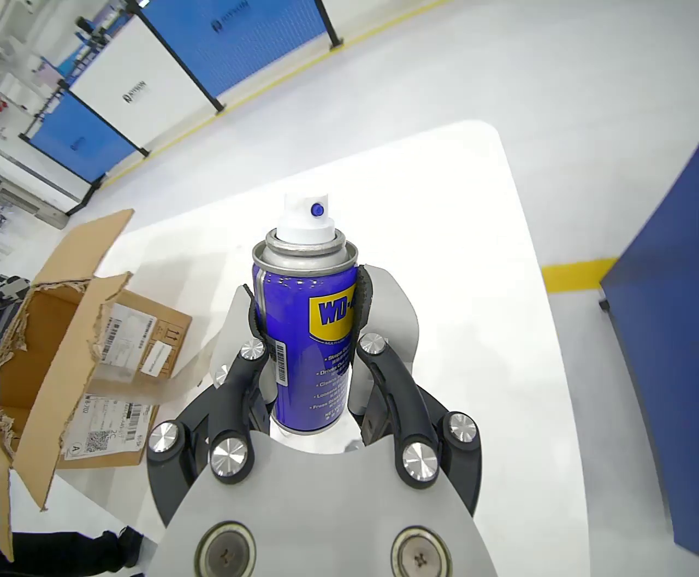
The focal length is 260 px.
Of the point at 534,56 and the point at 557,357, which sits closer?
the point at 557,357

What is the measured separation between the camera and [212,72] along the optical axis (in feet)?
8.48

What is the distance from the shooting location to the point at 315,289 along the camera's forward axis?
0.305 feet

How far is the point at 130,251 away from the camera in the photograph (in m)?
0.71

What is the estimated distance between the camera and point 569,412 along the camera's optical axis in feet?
0.65

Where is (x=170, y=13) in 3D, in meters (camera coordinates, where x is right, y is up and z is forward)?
(-1.388, 2.355, 2.093)

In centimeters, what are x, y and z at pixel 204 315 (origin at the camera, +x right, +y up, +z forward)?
(-22.0, -5.6, 45.6)

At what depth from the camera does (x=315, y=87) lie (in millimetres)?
2122

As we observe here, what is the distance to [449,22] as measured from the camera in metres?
1.71

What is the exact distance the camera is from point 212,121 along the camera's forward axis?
287.2 centimetres

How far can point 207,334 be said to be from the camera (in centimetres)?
43.2

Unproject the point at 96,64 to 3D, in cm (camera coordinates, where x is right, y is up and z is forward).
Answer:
(-236.4, 222.6, 244.1)

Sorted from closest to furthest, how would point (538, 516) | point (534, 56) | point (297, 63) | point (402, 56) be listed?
point (538, 516) → point (534, 56) → point (402, 56) → point (297, 63)

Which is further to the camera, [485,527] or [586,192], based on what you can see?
[586,192]

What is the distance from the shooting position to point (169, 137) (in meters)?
3.27

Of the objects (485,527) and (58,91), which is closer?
(485,527)

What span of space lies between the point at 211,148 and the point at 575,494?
10.167 feet

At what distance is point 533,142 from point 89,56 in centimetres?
403.1

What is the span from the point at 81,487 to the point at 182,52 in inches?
133.80

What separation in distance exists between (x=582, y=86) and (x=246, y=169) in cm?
207.6

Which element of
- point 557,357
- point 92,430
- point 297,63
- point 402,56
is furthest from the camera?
point 297,63

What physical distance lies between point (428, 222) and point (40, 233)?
5.87 meters

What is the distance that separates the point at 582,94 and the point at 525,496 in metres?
1.64
